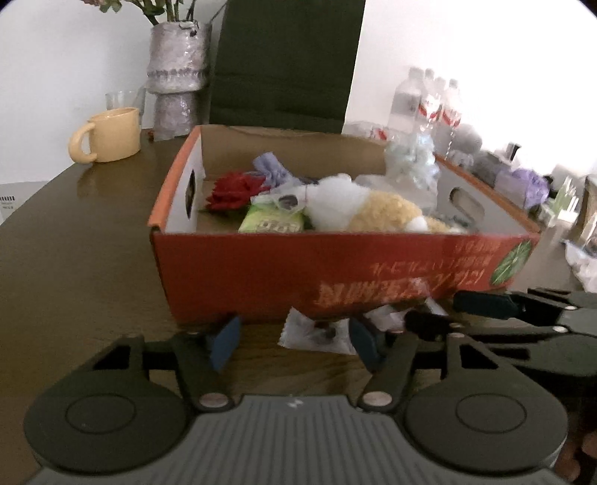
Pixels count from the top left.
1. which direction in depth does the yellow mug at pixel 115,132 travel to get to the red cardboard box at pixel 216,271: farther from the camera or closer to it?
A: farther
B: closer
B
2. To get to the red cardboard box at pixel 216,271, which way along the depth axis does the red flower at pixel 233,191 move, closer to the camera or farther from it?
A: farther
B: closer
B
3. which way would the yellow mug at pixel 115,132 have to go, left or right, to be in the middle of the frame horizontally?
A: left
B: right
B
